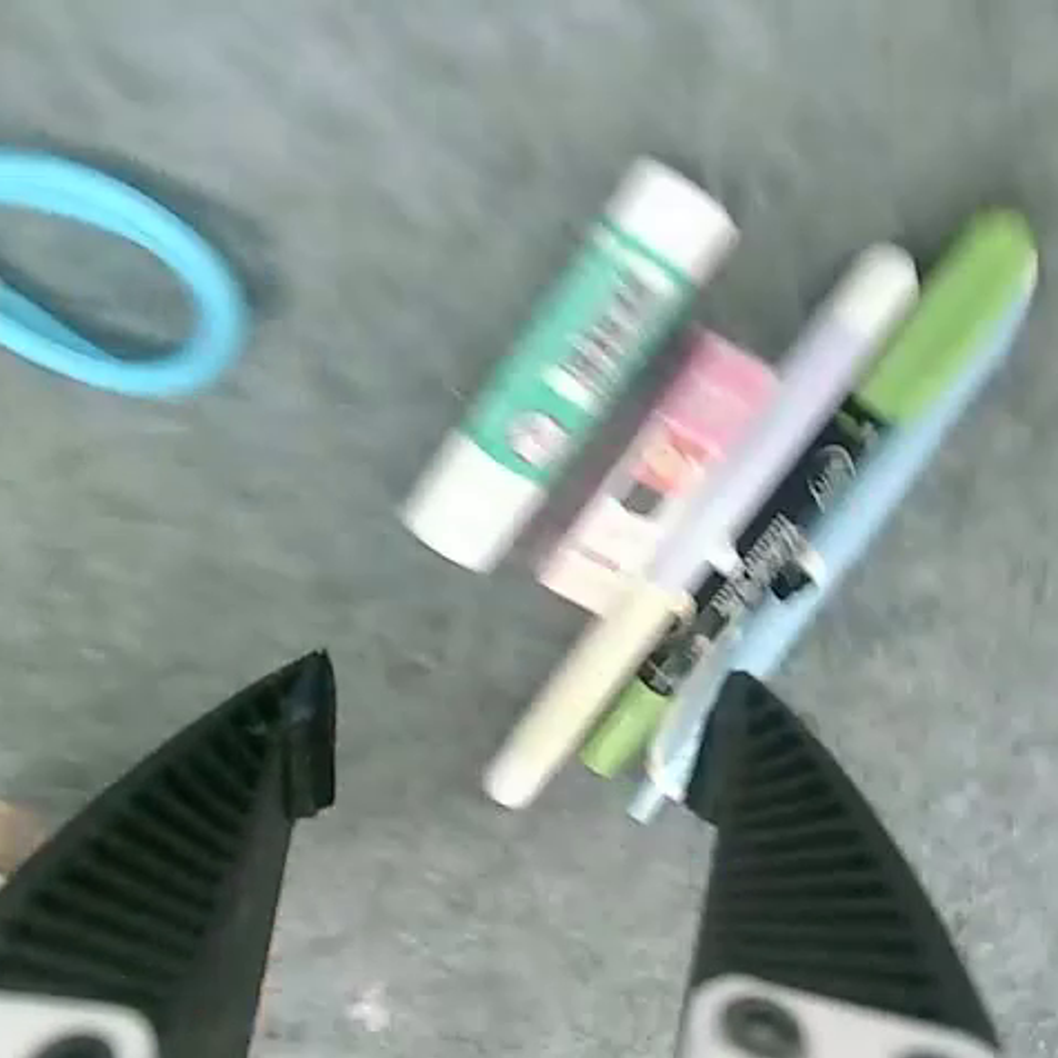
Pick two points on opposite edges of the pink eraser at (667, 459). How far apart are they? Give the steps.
Physical size ~ 6.0 cm
Endpoints: (569, 601), (743, 351)
Size in the image = sqrt((743 - 569)**2 + (601 - 351)**2) = 305 px
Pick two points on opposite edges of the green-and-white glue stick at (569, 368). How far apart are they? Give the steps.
Physical size ~ 8.3 cm
Endpoints: (443, 554), (694, 185)
Size in the image = sqrt((694 - 443)**2 + (554 - 185)**2) = 446 px
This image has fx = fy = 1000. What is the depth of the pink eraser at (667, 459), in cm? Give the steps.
Distance = focal length * physical size / size in the image = 1000 * 6.0 / 305 = 19.7 cm
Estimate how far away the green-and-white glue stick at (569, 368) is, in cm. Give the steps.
Distance = focal length * physical size / size in the image = 1000 * 8.3 / 446 = 18.6 cm
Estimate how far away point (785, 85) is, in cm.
18.5
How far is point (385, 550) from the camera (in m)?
0.216
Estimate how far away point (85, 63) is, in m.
0.179
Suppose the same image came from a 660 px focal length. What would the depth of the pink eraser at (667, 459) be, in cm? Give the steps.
Distance = focal length * physical size / size in the image = 660 * 6.0 / 305 = 13.0 cm
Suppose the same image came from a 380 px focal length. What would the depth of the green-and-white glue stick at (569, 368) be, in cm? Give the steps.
Distance = focal length * physical size / size in the image = 380 * 8.3 / 446 = 7.1 cm
